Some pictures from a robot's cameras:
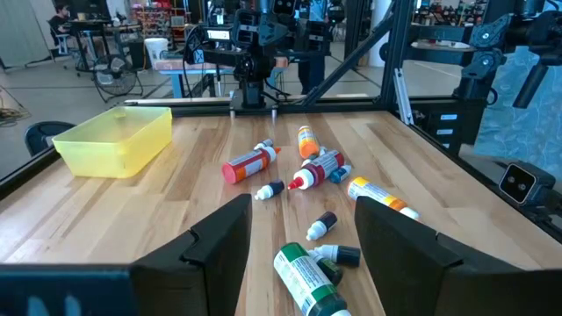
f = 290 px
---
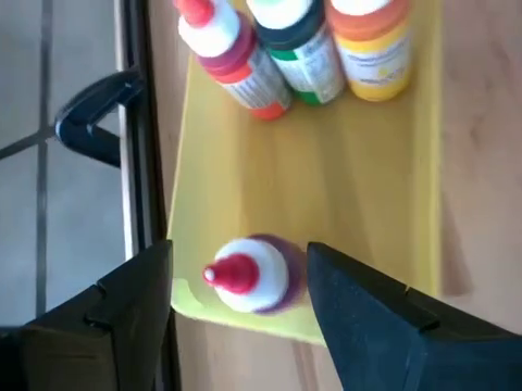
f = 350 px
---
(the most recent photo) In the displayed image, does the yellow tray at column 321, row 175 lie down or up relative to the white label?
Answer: Down.
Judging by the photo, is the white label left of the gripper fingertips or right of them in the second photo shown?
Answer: Right.
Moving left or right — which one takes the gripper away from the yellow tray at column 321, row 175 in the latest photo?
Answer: Left.
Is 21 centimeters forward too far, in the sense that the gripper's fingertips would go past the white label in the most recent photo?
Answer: Yes.
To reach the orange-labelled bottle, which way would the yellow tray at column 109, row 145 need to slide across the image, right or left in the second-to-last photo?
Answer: Right.
